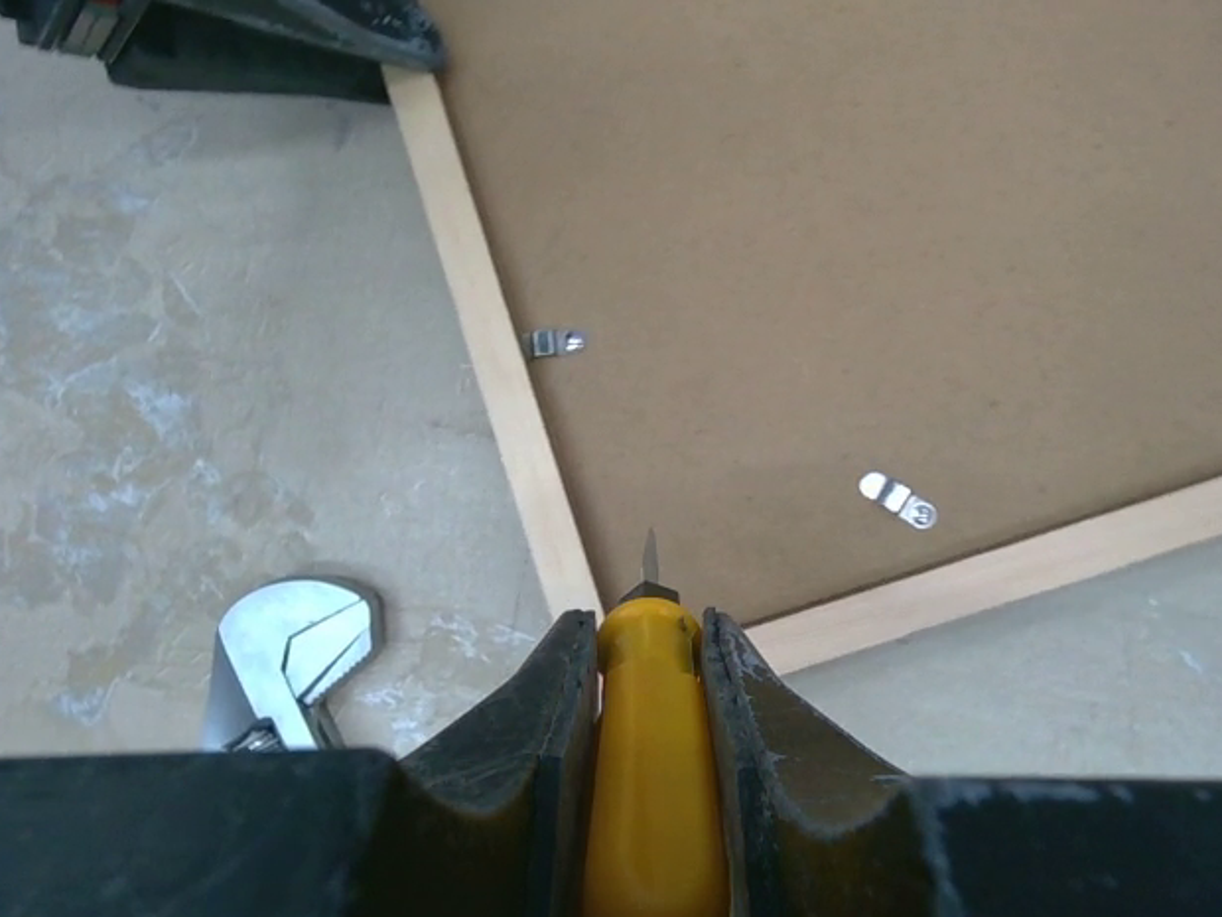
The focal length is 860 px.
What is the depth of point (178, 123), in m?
0.285
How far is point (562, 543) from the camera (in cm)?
24.9
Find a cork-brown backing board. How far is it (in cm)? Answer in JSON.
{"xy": [1033, 255], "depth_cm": 24.3}
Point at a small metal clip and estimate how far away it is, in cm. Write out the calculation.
Position in the image: (895, 497)
Edges: (864, 477), (936, 522)
Size in the image = sqrt((936 - 864)**2 + (522 - 477)**2) = 85 px
Physical size ~ 2.4 cm
Distance from the camera = focal length * physical size / size in the image = 860 * 2.4 / 85 = 24.3 cm
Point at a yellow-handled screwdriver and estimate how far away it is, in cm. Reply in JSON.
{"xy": [657, 872], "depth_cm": 8.9}
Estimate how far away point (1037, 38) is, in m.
0.245
